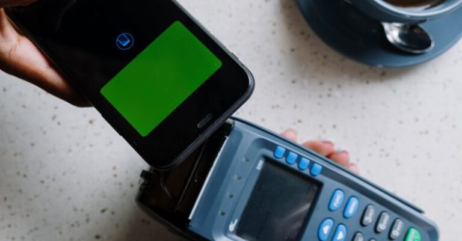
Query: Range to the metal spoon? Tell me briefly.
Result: The depth of the metal spoon is 69.8 centimetres.
